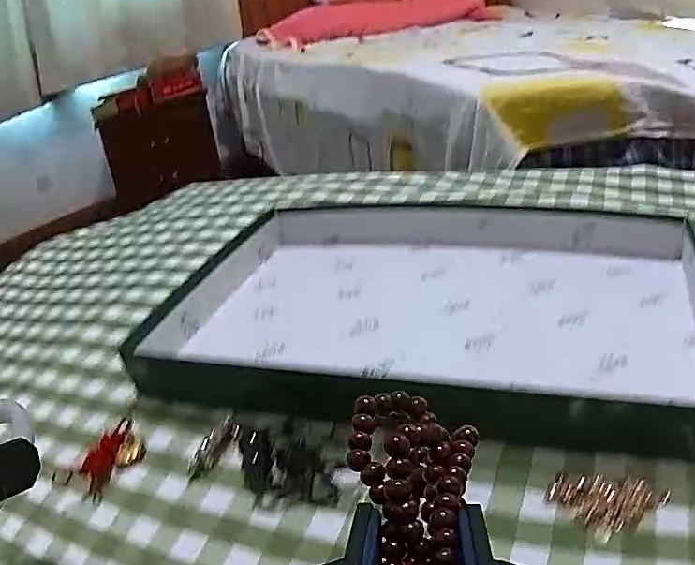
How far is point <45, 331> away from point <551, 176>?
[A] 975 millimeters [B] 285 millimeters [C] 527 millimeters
C
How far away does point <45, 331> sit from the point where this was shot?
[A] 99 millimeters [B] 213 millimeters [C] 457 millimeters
C
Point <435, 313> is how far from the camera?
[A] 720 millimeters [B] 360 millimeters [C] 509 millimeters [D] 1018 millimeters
B
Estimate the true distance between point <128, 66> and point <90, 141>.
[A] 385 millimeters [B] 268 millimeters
A
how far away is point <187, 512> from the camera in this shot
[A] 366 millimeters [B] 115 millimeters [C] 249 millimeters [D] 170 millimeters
C
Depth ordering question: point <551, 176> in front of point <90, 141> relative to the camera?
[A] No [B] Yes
B
